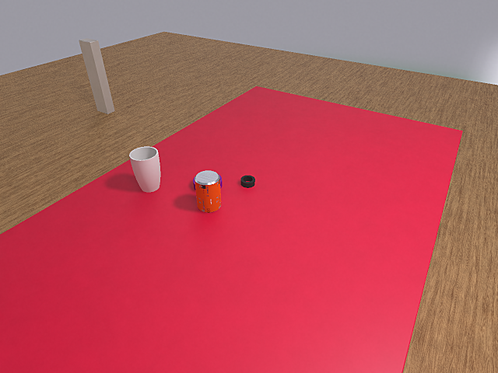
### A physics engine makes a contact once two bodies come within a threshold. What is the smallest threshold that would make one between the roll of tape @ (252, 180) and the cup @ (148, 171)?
10.4 inches.

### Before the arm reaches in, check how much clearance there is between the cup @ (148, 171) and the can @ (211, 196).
5.8 inches.

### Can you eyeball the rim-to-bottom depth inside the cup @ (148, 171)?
4.9 inches.

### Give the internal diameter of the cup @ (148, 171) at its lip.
3.1 inches.

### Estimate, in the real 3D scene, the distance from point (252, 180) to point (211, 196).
7.7 inches.

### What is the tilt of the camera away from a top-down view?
54°.

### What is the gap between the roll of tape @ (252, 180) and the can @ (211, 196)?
4.2 inches.

